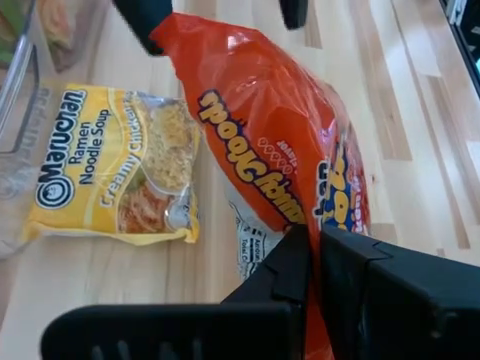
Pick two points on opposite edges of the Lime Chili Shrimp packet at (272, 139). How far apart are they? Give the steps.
Physical span ~ 7.3 cm
Edges: (229, 25), (317, 255)
Apparent span = sqrt((317 - 229)**2 + (255 - 25)**2) = 246 px
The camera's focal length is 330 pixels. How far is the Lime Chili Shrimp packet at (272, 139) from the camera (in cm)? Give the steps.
Distance from the camera = focal length * physical span / apparent span = 330 * 7.3 / 246 = 9.8 cm
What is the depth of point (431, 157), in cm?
38.4
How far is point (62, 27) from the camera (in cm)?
27.5
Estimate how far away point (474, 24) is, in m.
0.670
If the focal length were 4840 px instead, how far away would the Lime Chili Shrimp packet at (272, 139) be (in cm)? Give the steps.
Distance from the camera = focal length * physical span / apparent span = 4840 * 7.3 / 246 = 143.6 cm
